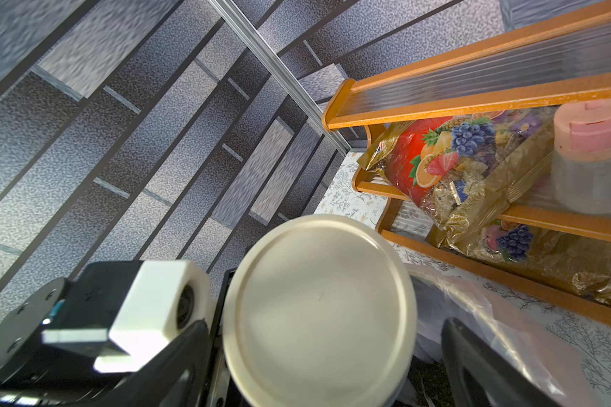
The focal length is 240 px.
| forward gap from the jaw tips along the approach axis to the lid at x=597, y=127 (centimetres) | 13.1 |
| measured depth of the fruit-print bag at x=463, y=162 (centimetres) | 31.7 |
| left-right and up-down from the gripper's centerline to the lid at x=597, y=127 (centimetres; count left and down as positive) | [-21.8, -5.1] |
| the fruit-print bag at x=463, y=162 sideways correction (centimetres; use signs: + is left) | -18.7 |
